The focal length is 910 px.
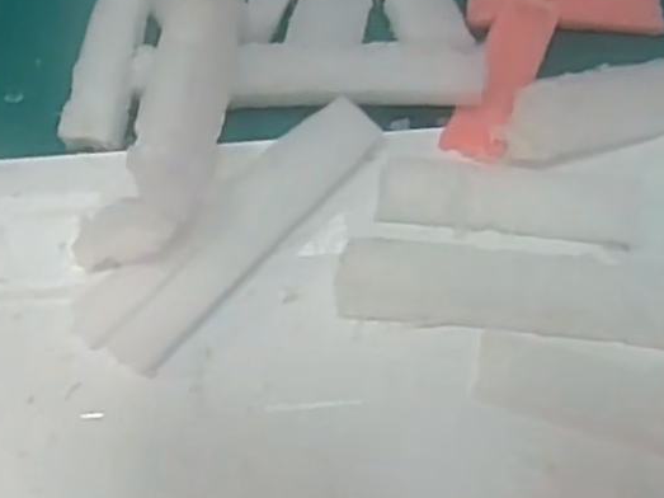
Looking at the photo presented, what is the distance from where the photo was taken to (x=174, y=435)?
354mm

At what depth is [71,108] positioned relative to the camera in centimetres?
42.2

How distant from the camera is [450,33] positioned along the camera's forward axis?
45.3 centimetres

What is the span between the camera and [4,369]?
1.208 ft

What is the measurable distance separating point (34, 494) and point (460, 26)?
29.4 cm

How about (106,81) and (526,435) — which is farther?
(106,81)

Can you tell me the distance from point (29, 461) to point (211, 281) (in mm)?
103

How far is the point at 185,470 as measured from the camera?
13.69 inches

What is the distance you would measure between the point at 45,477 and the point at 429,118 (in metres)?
0.240

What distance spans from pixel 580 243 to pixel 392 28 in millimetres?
143

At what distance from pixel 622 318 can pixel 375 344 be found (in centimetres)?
10.2

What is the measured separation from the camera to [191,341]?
0.372m

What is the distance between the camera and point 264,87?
1.345ft

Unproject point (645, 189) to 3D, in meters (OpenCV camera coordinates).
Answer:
(0.138, -0.026, 0.416)

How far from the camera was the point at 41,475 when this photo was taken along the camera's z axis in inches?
13.62

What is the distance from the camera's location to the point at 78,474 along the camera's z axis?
1.136ft

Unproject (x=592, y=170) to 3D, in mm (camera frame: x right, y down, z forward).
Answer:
(115, -34, 415)

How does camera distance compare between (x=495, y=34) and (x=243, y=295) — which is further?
(x=495, y=34)

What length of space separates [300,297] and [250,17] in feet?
0.459

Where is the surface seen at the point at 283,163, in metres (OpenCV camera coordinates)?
(-0.022, -0.038, 0.401)
